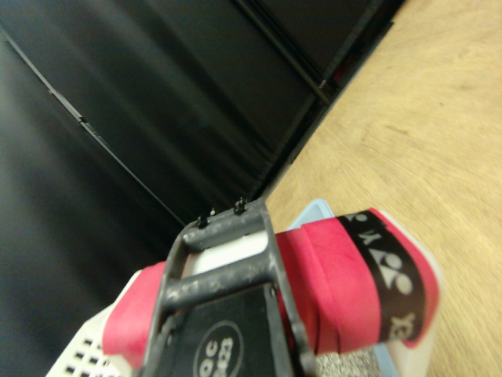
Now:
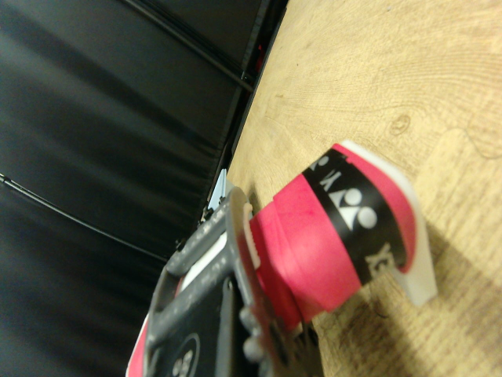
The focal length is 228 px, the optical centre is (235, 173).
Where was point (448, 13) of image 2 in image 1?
out of view
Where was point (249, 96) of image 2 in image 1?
[322, 108]
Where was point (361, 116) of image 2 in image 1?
out of view
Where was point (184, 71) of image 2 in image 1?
[260, 66]
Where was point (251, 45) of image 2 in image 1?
[340, 53]
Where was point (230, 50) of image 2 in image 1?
[316, 54]
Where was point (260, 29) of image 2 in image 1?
[356, 38]
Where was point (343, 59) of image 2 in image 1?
out of view
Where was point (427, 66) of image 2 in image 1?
out of view
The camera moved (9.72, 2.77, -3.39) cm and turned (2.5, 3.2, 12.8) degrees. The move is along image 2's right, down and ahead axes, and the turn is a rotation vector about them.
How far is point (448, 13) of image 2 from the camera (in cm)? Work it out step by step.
Same point in image 1: out of view, so can't triangulate
Estimated depth ≈ 8.4 cm
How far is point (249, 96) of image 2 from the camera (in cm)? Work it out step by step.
Same point in image 1: (322, 108)
Lens distortion: small
Without the rotation = (322, 108) rotated by (-2.5, -3.2, -12.8) degrees = (292, 104)
Shift in x = 292 − 249 = 43 px
Pixels from centre = 292 − 235 = 57 px
Depth = (focal length × move right − pixels from centre × move ahead) ÷ shift = (228 × 9.72 − 57 × (-3.39)) ÷ 43 = (2216.16 − (-193.23)) ÷ 43 = 2409.39 ÷ 43 = 56.0 cm
